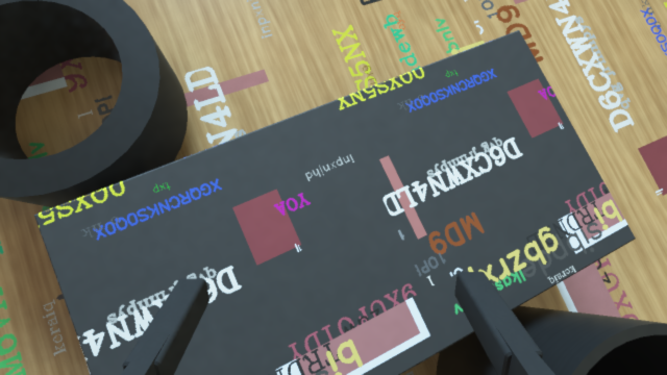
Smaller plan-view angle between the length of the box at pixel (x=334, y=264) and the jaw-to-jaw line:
24°
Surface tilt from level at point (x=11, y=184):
0°
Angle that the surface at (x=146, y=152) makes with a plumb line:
0°
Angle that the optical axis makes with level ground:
77°
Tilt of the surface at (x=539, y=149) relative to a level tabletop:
0°
